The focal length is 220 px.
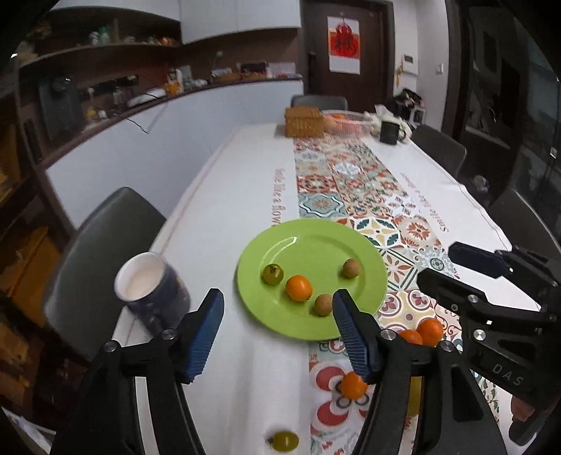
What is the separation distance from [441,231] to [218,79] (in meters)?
2.031

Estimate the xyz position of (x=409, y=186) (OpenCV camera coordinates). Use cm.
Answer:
(36.8, -14.4, 51.4)

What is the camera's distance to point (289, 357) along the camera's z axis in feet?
0.764

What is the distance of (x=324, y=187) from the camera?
1.676 feet

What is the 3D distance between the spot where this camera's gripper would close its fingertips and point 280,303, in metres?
0.160

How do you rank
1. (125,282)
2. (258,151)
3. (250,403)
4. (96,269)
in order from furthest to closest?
1. (258,151)
2. (96,269)
3. (125,282)
4. (250,403)

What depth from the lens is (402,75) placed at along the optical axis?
1468mm

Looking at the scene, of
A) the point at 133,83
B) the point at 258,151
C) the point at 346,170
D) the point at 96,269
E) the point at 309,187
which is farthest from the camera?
the point at 133,83

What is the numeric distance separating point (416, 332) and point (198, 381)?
269 millimetres

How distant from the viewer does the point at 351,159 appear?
63.7 centimetres

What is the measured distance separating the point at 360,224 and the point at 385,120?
2.183ft

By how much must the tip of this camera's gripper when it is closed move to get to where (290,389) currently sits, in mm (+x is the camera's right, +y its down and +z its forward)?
(15, 138, 72)

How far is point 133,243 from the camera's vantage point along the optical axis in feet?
1.264

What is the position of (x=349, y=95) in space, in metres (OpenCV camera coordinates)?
(0.769, -1.551, 1.868)

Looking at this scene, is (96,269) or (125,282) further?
(96,269)

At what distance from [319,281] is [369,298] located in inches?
3.03

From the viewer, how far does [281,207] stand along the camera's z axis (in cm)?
45.6

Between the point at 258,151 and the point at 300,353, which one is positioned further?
the point at 258,151

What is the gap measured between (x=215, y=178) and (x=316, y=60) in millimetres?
2042

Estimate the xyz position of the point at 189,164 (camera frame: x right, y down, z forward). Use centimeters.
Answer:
(-66.5, -55.3, 146.1)

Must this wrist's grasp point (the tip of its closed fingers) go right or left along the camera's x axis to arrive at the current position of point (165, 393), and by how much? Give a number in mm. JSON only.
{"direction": "left", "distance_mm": 36}

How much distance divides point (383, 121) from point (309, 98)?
601mm

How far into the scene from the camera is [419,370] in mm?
61

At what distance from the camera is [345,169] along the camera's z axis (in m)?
0.580

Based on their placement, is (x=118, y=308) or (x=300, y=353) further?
(x=118, y=308)

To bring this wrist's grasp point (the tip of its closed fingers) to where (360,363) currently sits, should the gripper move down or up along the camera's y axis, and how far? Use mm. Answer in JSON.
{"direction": "down", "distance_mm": 17}

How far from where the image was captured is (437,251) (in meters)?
0.335
